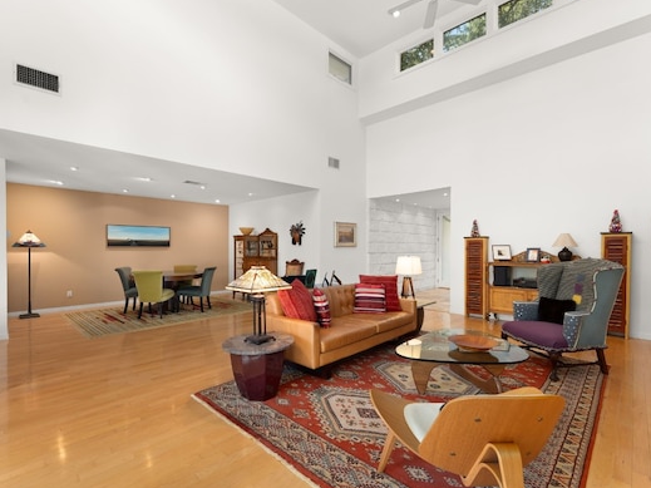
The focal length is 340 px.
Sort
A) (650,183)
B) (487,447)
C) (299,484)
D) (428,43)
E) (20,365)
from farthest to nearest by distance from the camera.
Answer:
(428,43) → (650,183) → (20,365) → (299,484) → (487,447)

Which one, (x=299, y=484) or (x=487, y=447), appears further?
(x=299, y=484)

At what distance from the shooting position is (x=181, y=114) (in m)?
5.06

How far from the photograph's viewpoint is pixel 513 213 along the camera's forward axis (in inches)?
236

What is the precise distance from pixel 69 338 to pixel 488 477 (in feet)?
18.0

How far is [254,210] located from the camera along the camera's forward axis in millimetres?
8930

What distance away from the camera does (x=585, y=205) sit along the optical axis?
5.31 metres

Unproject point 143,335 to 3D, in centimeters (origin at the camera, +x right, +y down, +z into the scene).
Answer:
(-267, 134, 487)

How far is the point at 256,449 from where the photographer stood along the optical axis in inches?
83.1

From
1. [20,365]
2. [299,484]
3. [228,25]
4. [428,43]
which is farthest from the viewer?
[428,43]

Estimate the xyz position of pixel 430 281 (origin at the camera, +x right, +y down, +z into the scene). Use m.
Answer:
(3.10, 1.11, 9.92)

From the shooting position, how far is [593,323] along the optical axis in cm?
338

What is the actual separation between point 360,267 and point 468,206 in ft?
9.12

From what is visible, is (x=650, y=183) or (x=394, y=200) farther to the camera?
(x=394, y=200)

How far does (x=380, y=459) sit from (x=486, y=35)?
273 inches

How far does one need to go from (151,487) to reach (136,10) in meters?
5.65

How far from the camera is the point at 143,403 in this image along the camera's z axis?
274cm

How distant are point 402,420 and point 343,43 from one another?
8.05 metres

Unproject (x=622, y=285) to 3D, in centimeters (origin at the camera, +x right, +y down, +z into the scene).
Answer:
(418, 58, 477)

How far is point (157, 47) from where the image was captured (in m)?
4.85

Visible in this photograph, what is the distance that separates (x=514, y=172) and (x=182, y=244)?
7.75 m

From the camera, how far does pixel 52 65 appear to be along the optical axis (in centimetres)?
399

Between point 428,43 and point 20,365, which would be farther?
point 428,43
